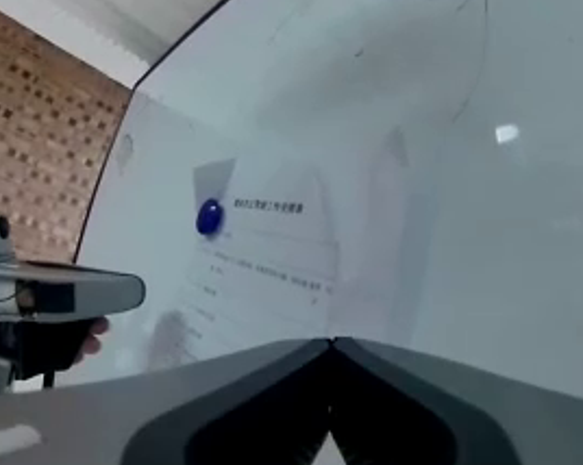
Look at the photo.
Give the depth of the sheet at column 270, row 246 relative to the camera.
19.4 cm.
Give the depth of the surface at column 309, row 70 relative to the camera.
21.9 cm.
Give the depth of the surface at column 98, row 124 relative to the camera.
186.9 cm.
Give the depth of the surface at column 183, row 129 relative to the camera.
36.6 cm.
